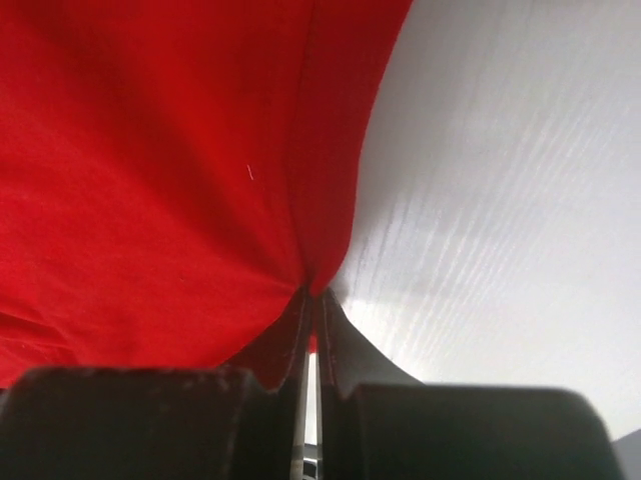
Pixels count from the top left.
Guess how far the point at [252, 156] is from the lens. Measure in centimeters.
Around 13.7 centimeters.
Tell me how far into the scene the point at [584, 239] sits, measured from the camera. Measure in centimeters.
Around 13.1 centimeters.
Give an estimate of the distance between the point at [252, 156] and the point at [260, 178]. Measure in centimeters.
Around 0.9 centimeters.
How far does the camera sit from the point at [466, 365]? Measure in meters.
Around 0.210 meters.
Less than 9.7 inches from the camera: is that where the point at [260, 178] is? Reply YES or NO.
YES.
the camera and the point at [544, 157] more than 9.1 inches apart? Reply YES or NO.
NO.
